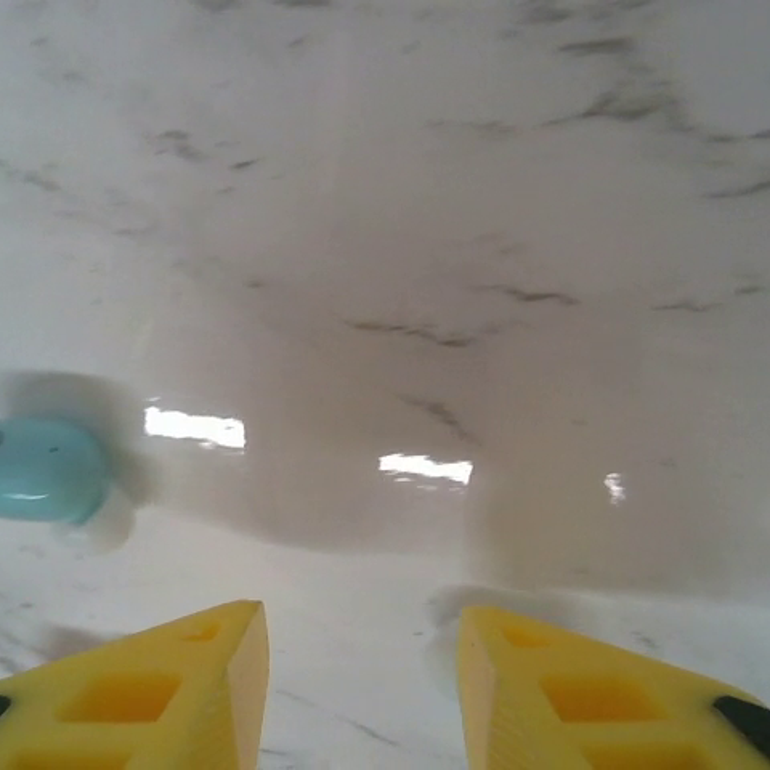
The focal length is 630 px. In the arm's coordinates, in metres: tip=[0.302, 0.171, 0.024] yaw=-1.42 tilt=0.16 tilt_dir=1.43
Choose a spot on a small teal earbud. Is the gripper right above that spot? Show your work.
Small teal earbud: pixel (29, 469)
Going straight down, the gripper lands at: (378, 575)
Gap right in the image ≈ -0.049 m
Gap up in the image ≈ 0.024 m
Image right, in the arm's axes = (cos(yaw), sin(yaw)) = (cos(-1.42), sin(-1.42)) = (0.150, -0.989)
Image up, in the arm's axes = (-sin(yaw), cos(yaw)) = (0.989, 0.150)
Move = gap right × image right + gap up × image up = -0.049 × (0.150, -0.989) + 0.024 × (0.989, 0.150) = (0.016, 0.052) m
New position = tip + move = (0.302, 0.171) + (0.016, 0.052) = (0.318, 0.223) m
Distance to move = √(0.016² + 0.052²) = 0.054 m
Lined up (within 0.02 m)? 0.054 ≥ 0.02, so no
